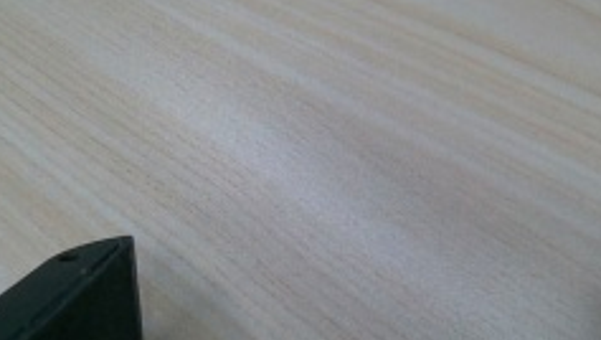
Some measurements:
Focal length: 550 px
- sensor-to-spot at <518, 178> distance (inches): 4.4
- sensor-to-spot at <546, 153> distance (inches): 4.5
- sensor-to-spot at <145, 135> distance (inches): 4.9
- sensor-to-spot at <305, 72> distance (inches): 5.1
